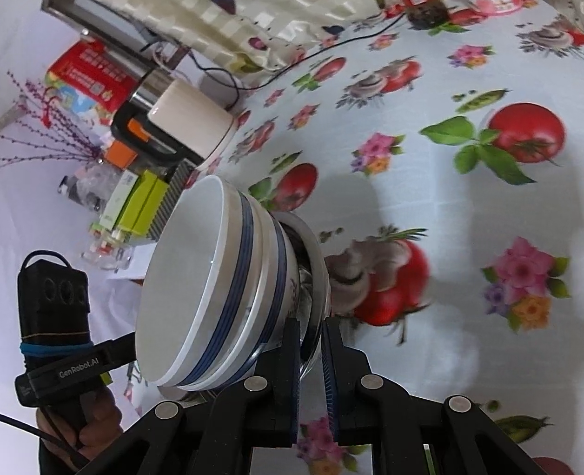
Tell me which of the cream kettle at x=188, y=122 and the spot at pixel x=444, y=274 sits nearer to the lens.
The spot at pixel x=444, y=274.
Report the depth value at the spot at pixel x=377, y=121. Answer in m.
~0.273m.
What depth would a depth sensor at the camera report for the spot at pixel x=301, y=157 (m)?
~0.340m.
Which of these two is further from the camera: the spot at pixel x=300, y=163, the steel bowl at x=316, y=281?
The spot at pixel x=300, y=163.
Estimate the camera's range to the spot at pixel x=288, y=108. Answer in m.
~0.440m.
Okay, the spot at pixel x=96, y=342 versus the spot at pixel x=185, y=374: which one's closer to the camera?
The spot at pixel x=185, y=374.
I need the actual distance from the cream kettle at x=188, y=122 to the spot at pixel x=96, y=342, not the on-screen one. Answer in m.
~1.071m.
